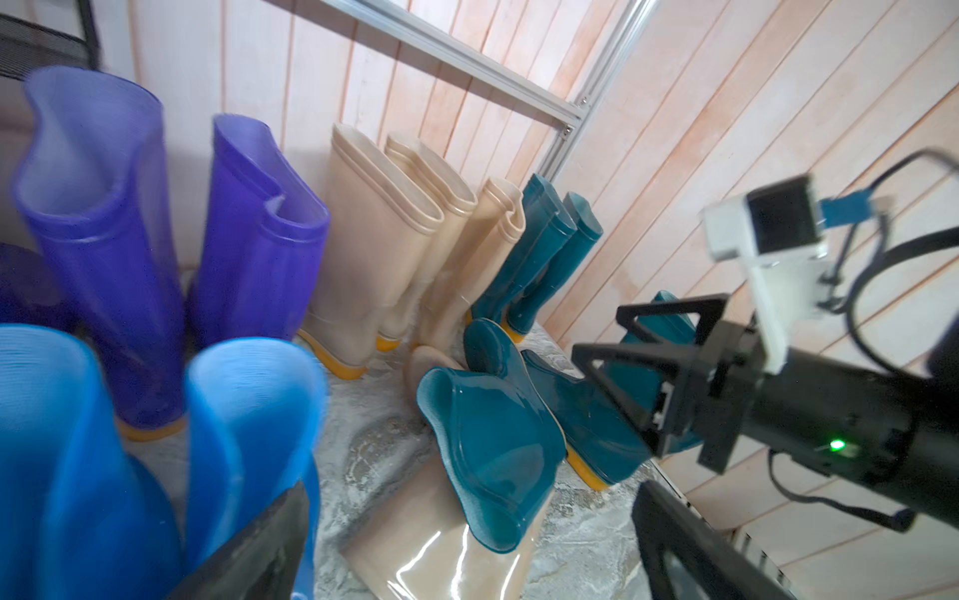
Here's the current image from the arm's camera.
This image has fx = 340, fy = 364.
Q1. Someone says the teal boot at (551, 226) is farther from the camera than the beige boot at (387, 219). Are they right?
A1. yes

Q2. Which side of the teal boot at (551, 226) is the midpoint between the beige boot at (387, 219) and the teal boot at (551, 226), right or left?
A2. left

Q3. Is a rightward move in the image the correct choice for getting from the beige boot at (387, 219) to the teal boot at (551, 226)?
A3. yes

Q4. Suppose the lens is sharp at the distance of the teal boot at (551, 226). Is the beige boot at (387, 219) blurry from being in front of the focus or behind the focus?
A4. in front of the focus

